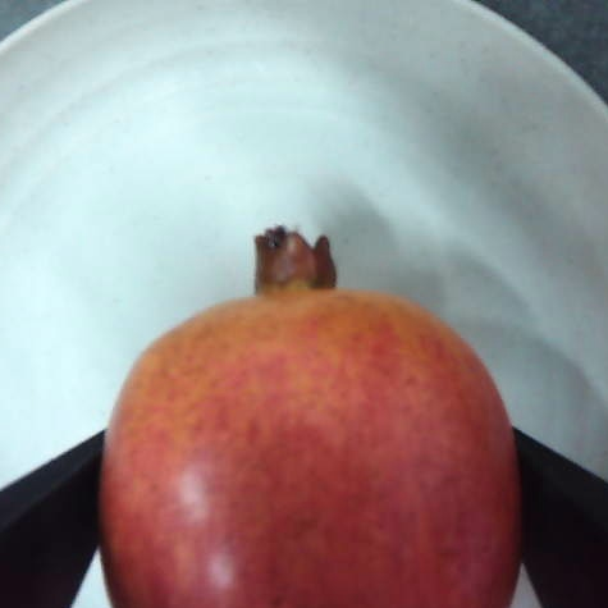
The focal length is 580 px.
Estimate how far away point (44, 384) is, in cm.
15.8
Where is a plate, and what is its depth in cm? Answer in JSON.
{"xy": [81, 192], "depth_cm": 15.8}
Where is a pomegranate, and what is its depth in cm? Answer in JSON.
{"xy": [310, 448], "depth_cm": 8.0}
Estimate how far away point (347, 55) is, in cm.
13.9
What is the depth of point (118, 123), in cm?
15.6
